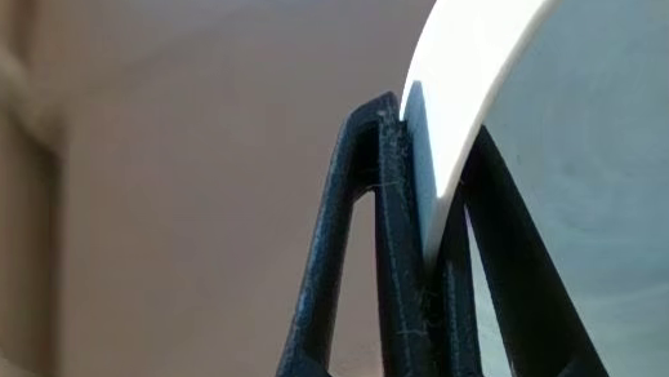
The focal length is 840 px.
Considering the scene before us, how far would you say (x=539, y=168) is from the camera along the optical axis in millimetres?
167

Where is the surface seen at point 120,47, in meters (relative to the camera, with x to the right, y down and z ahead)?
(-0.136, -0.089, 0.533)

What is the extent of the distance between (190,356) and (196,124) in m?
0.14

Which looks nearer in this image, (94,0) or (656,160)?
(656,160)

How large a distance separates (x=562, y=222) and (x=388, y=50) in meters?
0.27

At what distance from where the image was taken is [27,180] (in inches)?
21.00

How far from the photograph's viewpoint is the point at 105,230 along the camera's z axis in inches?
17.49

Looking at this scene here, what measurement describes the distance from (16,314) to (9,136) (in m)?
0.13

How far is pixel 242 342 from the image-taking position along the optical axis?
369mm

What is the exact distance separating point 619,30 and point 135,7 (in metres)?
0.44

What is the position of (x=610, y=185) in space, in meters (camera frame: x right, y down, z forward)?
(0.057, -0.001, 0.174)

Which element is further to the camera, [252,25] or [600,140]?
[252,25]

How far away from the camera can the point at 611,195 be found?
0.573 feet

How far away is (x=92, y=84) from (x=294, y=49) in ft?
0.47

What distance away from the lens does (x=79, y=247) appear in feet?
1.46

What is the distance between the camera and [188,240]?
416 millimetres

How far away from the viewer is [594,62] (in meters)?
0.16

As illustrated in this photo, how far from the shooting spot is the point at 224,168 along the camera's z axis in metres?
0.43

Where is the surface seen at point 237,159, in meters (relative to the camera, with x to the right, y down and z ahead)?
(-0.050, -0.015, 0.433)

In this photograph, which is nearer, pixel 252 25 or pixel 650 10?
pixel 650 10
